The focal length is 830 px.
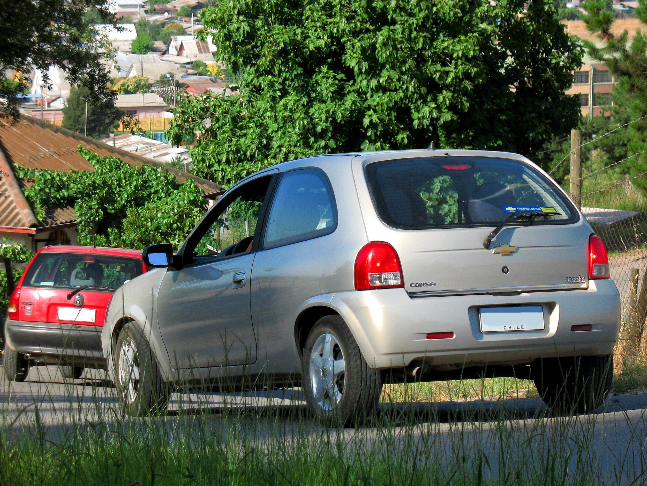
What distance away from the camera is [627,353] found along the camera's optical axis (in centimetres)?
791

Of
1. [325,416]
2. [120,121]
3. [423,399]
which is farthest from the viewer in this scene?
[120,121]

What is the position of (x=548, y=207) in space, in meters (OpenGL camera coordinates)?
(1.41, 0.22, -5.21)

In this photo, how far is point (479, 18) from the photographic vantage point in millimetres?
25052

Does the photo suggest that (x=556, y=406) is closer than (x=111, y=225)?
Yes

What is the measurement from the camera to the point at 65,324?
33.2ft

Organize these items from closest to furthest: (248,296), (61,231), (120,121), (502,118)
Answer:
1. (248,296)
2. (120,121)
3. (61,231)
4. (502,118)

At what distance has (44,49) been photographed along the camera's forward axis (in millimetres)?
12788

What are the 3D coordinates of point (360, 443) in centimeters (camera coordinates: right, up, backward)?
(15, -82, -340)

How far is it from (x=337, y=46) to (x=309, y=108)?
6.89 ft

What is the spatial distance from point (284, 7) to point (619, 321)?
20574 mm

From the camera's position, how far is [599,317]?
498 cm

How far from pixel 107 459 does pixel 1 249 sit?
12.4 meters

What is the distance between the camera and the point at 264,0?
2381 cm

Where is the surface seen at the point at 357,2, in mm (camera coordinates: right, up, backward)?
(950, 6651, -23102)

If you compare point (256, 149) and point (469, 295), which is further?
point (256, 149)

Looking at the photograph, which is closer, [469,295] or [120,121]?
[469,295]

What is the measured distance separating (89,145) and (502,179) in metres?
26.8

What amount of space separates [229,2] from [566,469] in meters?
22.8

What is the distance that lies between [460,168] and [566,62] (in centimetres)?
2567

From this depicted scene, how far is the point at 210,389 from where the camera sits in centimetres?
407

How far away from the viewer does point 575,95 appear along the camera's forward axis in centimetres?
2916

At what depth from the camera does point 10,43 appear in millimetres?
11812
